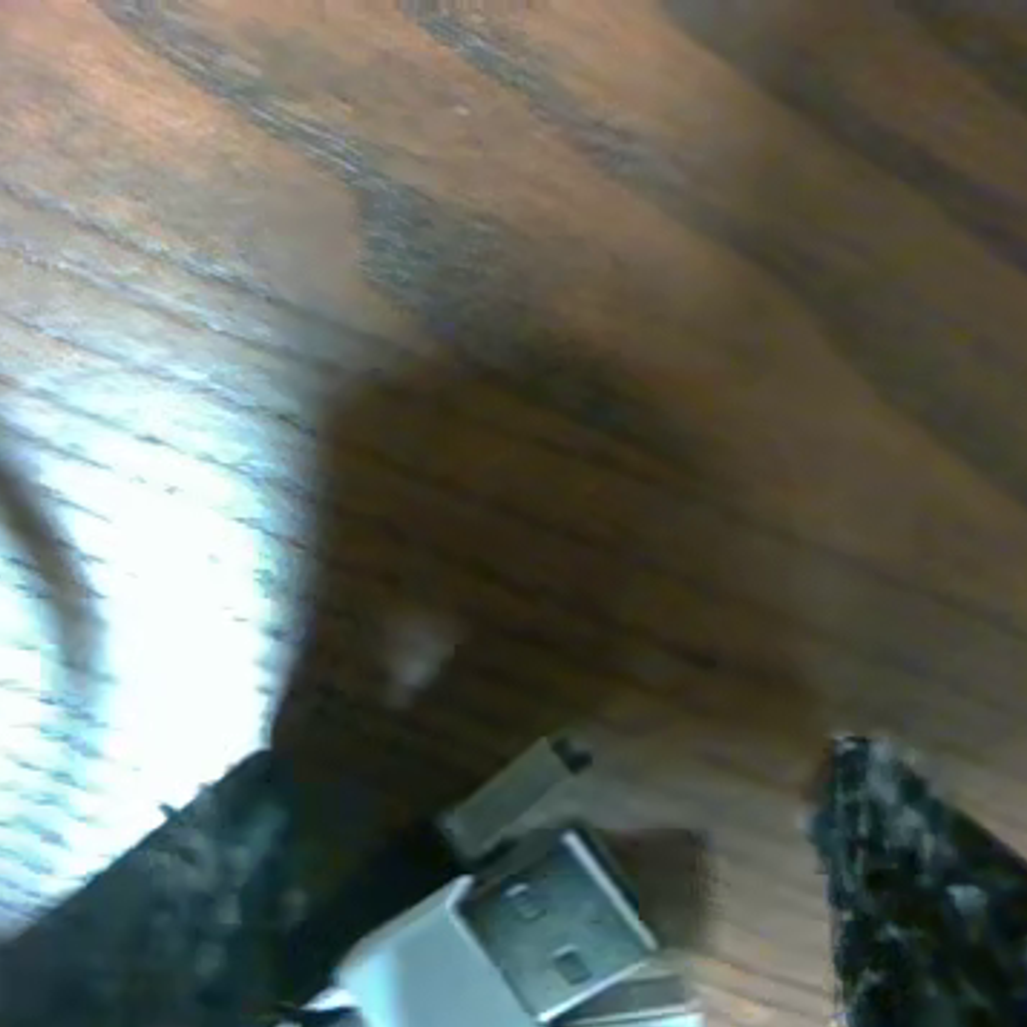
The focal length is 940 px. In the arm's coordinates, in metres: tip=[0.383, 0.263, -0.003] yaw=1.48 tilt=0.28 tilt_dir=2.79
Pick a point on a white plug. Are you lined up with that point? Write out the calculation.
White plug: pixel (525, 927)
Spot straight below the gripper: (533, 834)
Error right in the picture ≈ -0.001 m
Error up in the picture ≈ -0.011 m
Picture right, in the arm's axes = (cos(yaw), sin(yaw)) = (cos(1.48), sin(1.48)) = (0.091, 0.996)
Picture up, in the arm's axes = (-sin(yaw), cos(yaw)) = (-0.996, 0.091)
Move = error right × picture right + error up × picture up = -0.001 × (0.091, 0.996) + (-0.011) × (-0.996, 0.091) = (0.011, -0.002) m
Goal = tip + move = (0.383, 0.263) + (0.011, -0.002) = (0.394, 0.261) m
Distance to move = √(0.011² + (-0.002)²) = 0.011 m
Lined up (within 0.02 m)? 0.011 < 0.02, so yes
